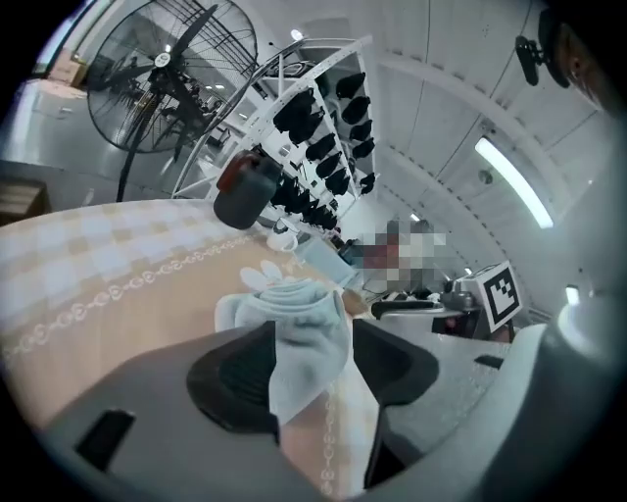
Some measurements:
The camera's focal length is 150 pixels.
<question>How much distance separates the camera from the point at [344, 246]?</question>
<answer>1843 millimeters, roughly.</answer>
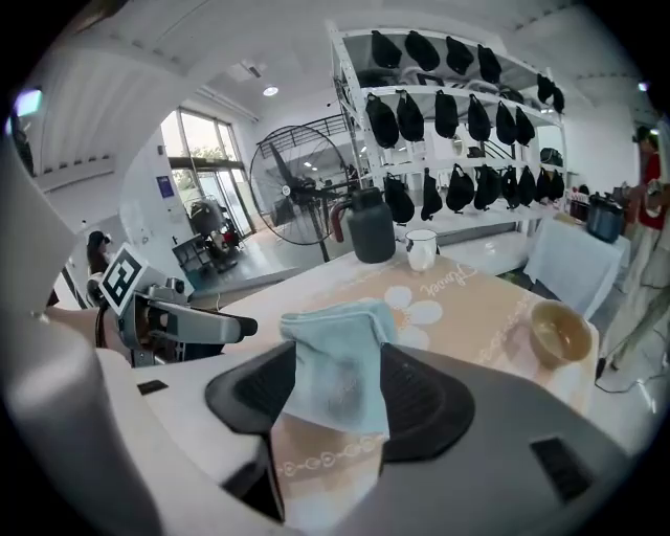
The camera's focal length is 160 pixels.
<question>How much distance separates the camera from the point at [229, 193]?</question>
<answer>3992 millimeters, roughly.</answer>
